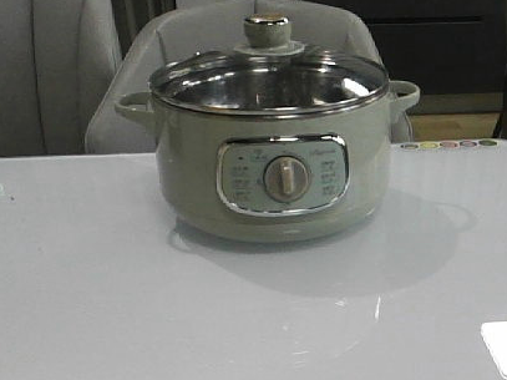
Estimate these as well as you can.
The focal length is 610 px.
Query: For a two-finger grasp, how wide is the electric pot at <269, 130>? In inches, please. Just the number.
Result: 10.1
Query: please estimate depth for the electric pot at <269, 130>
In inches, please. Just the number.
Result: 20.8
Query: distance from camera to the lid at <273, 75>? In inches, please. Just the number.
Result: 23.7
